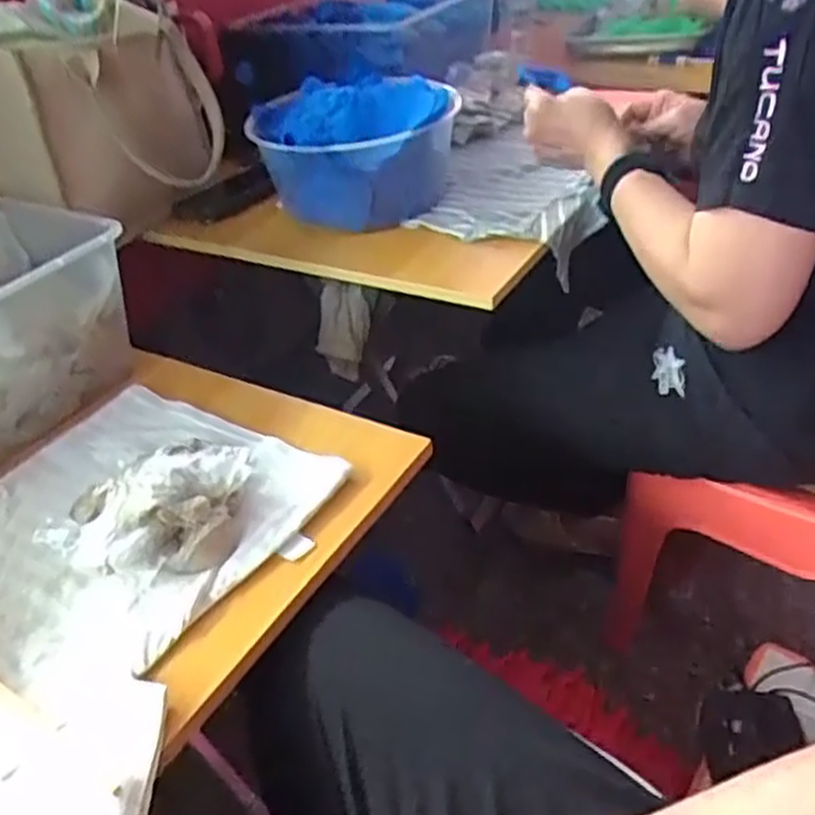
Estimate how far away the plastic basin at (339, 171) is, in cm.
85.6
